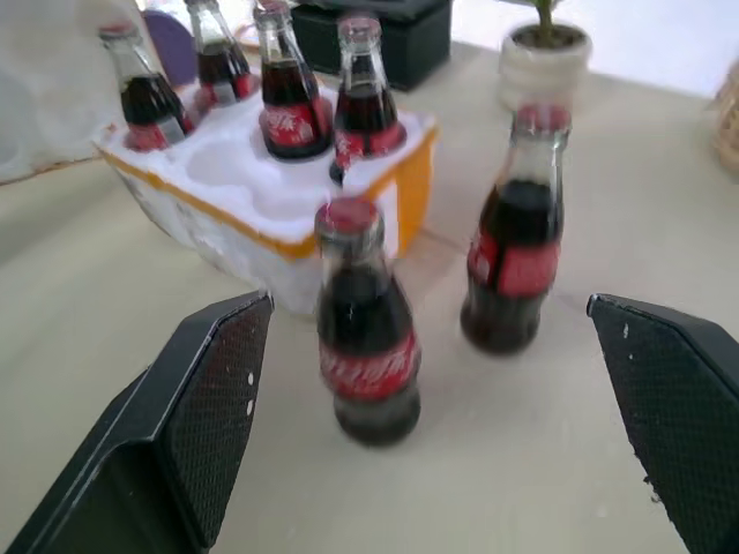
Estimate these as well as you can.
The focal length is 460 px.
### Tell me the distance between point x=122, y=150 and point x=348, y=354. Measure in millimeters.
About 279 millimeters.

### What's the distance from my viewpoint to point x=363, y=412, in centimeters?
Depth: 25.6 centimeters.

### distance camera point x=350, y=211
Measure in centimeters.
It's about 19.0 centimeters away.

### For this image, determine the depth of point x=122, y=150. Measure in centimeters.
About 36.9 centimeters.

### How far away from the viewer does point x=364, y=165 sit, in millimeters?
Somewhere near 328 millimeters.

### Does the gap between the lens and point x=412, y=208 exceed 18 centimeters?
Yes

